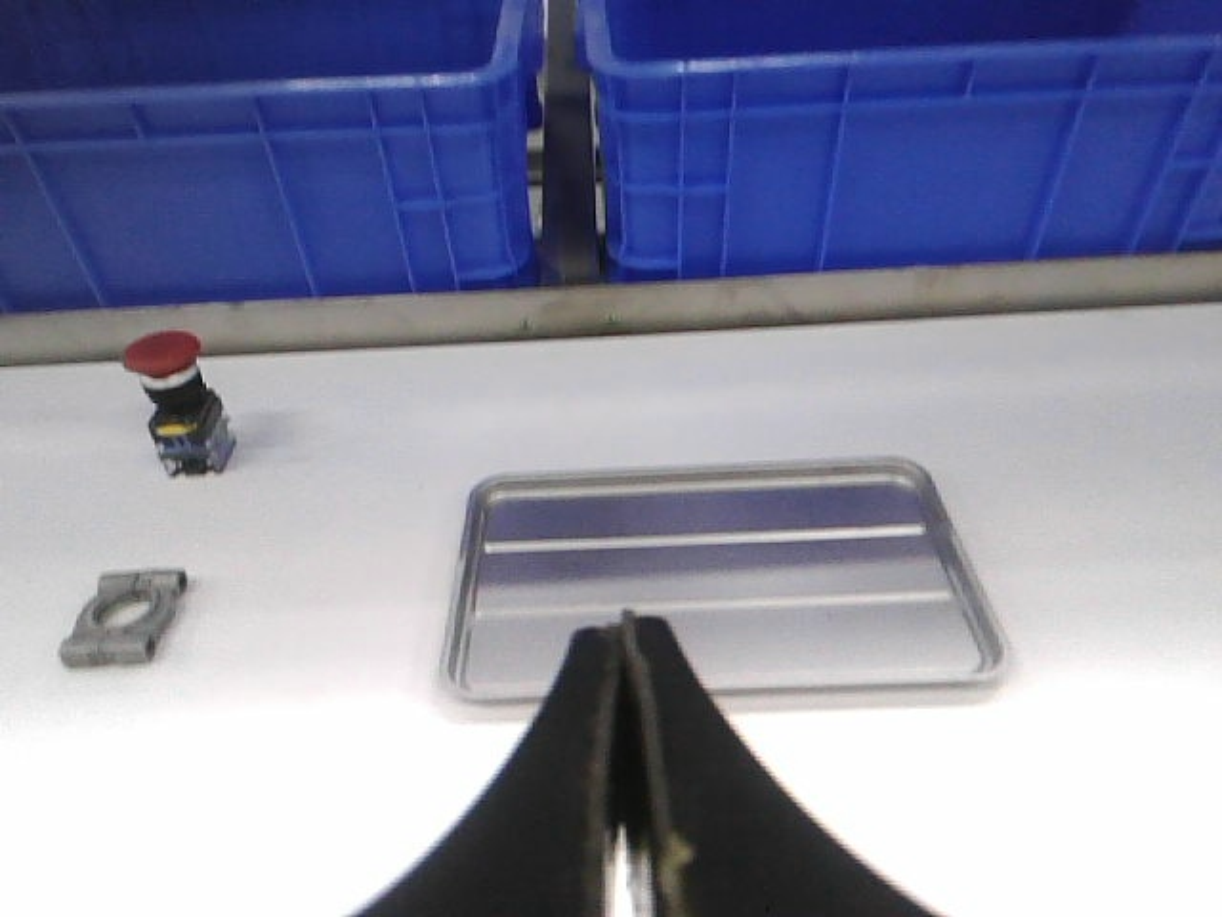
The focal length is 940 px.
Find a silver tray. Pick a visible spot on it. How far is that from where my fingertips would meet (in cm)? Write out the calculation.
Where the fingertips would meet: pixel (629, 694), depth ≈ 11.7 cm
Silver tray: pixel (799, 577), depth ≈ 43.8 cm
Ahead = object depth - fingertip depth = 43.8 - 11.7 = 32.1 cm
Right of the fingertips ≈ 8.7 cm
Down from the fingertips ≈ 3.4 cm
Straight-line distance = √(ahead² + right² + down²) = √(32.1² + 8.7² + 3.4²) = 33.4 cm
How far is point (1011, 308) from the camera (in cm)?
63.3
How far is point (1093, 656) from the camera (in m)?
0.397
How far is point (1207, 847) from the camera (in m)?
0.328
